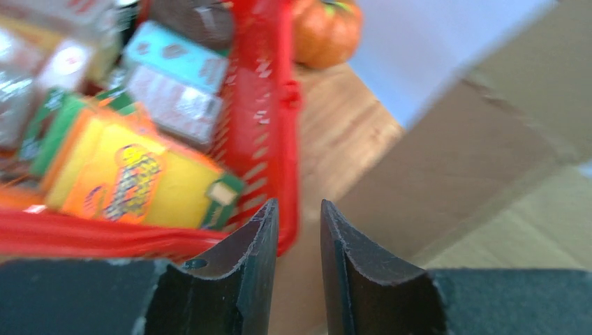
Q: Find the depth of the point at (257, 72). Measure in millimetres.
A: Depth: 336mm.
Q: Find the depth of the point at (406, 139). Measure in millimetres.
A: Depth: 149mm.
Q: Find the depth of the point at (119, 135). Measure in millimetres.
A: Depth: 216mm.
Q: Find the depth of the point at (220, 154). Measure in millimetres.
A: Depth: 353mm.
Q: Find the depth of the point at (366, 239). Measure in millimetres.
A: Depth: 97mm.
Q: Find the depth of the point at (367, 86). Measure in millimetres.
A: Depth: 814mm.
